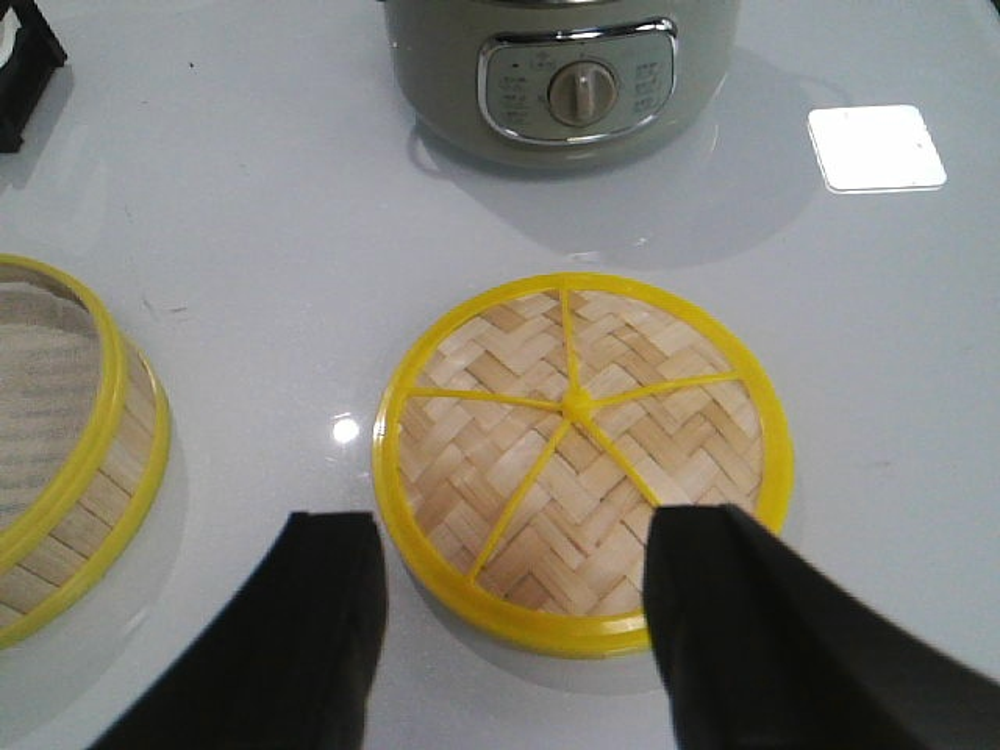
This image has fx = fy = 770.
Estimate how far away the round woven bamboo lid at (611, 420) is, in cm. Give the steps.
Physical size ≈ 21.8 cm
Opposite edges: (427, 585), (720, 324)
Apparent size = √((720 − 427)² + (585 − 324)²) = 392 px
Depth = focal length × physical size / apparent size = 770 × 21.8 / 392 = 42.8 cm
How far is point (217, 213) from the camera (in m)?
0.551
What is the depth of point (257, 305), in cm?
50.0
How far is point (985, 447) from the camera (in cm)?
41.1
